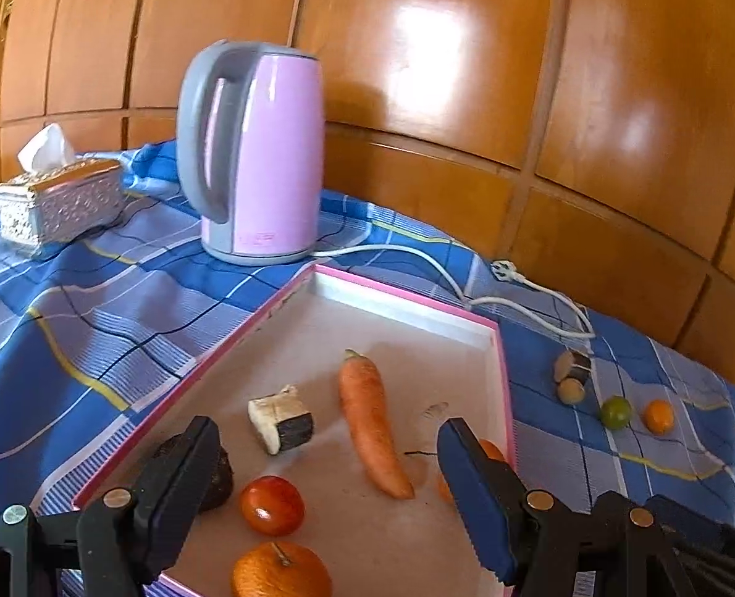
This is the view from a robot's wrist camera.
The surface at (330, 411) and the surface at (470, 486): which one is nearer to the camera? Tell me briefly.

The surface at (470, 486), it seems.

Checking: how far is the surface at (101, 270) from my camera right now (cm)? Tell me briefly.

About 33.9 centimetres from the camera.

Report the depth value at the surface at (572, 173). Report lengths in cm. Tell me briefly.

Maybe 47.4 centimetres.

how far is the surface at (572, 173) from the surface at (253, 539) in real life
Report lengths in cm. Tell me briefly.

Just about 56.5 centimetres.

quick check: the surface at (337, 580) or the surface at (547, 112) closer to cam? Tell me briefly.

The surface at (337, 580) is the nearer one.

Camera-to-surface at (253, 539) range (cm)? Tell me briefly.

About 14.4 centimetres from the camera.

